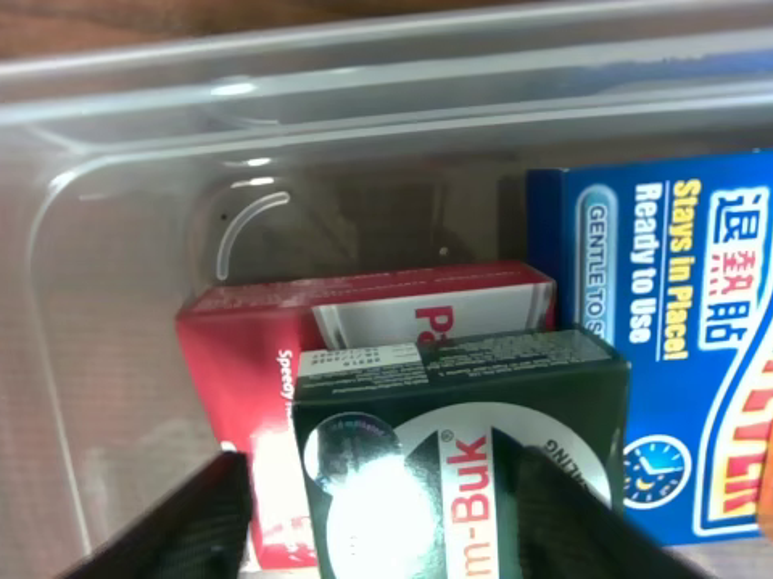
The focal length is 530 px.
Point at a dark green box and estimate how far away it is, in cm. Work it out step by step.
Position in the image: (421, 415)
Edges: (302, 466), (621, 449)
Apparent size = sqrt((621 - 302)^2 + (466 - 449)^2) = 319 px
True size: about 6.0 cm
Depth = focal length * true size / apparent size = 530 * 6.0 / 319 = 10.0 cm
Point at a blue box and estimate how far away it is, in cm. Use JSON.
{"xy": [707, 251], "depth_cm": 11.6}
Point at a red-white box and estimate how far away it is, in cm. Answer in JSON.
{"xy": [248, 327], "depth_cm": 11.7}
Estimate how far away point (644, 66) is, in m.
0.139
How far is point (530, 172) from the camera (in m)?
0.133
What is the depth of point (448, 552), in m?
0.103
